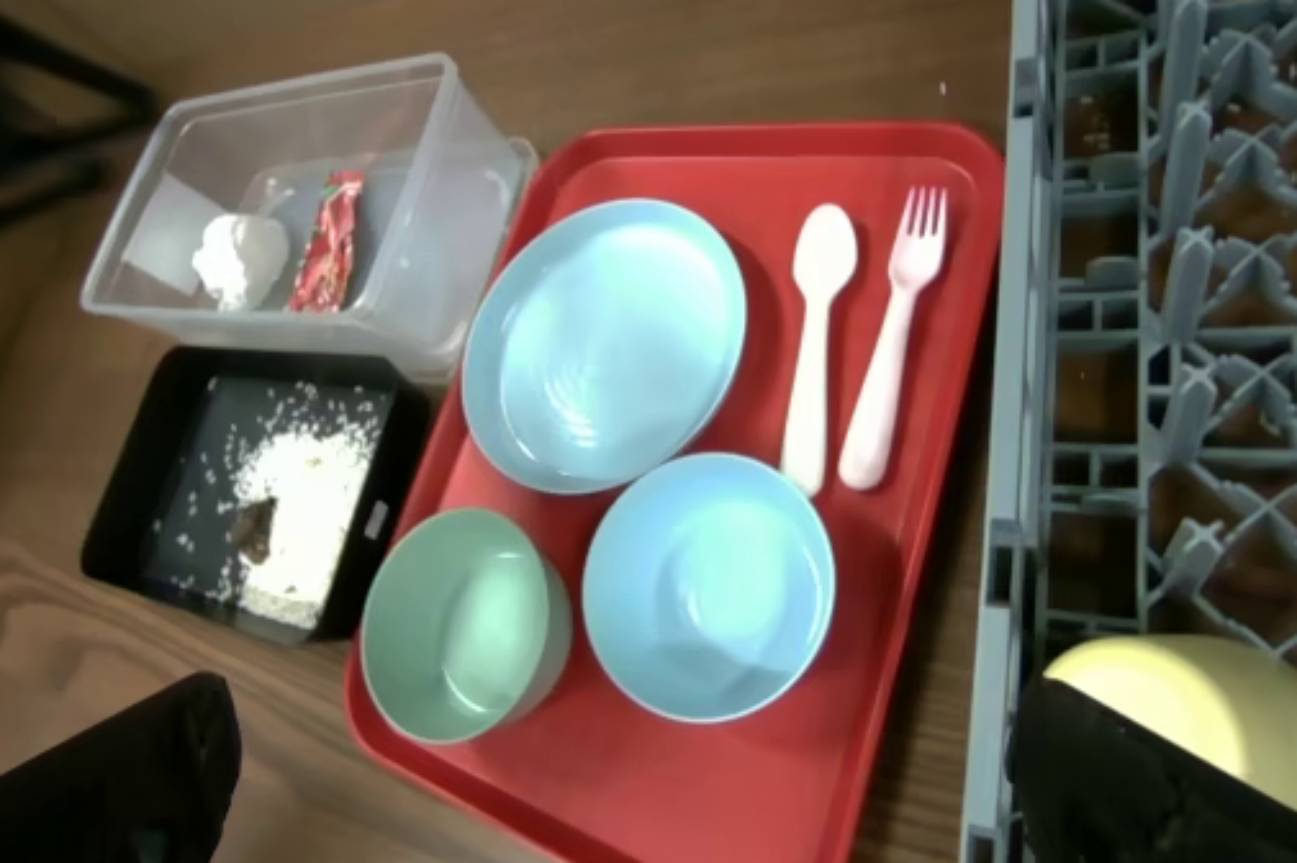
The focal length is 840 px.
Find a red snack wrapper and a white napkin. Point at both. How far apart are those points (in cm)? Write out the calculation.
Red snack wrapper: pixel (332, 242), depth ≈ 63.6 cm
White napkin: pixel (232, 255), depth ≈ 63.3 cm
Difference across the image ≈ 7.7 cm
Depth difference = 63.6 − 63.3 = 0.3 cm
Straight-line distance = √(difference across the image² + depth difference²) = √(7.7² + 0.3²) = 7.7 cm
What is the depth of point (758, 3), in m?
0.544
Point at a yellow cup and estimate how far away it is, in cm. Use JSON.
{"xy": [1210, 720], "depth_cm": 21.9}
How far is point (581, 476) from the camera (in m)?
0.467
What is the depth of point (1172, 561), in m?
0.299
